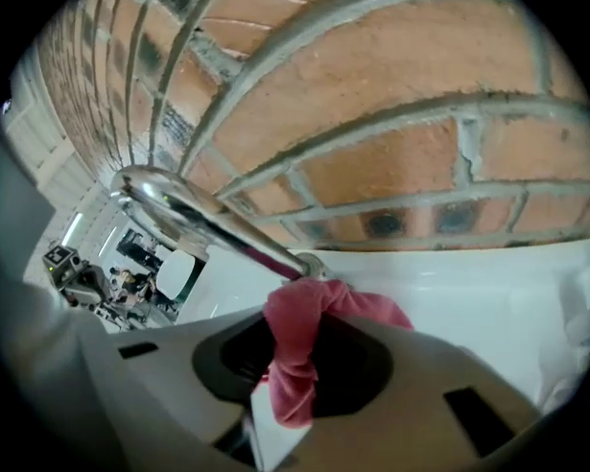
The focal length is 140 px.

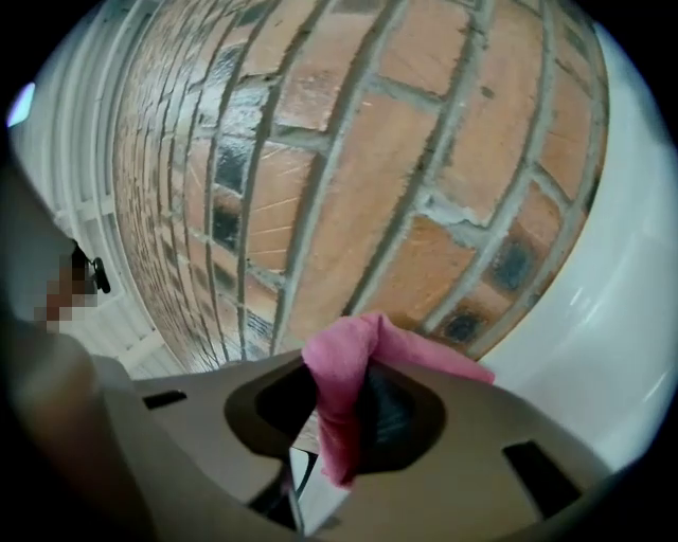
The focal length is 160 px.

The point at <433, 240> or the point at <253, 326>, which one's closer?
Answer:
the point at <433, 240>
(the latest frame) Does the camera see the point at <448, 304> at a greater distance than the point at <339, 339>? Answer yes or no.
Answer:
yes
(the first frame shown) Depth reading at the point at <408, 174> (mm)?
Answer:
73 millimeters
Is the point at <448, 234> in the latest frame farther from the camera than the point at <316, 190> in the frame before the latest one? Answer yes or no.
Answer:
no
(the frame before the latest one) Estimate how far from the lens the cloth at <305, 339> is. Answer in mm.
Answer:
80 millimeters
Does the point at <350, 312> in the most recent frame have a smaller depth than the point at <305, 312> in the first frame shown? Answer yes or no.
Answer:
no
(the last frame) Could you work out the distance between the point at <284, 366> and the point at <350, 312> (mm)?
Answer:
79 millimeters
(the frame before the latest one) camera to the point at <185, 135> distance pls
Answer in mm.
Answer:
100 millimeters
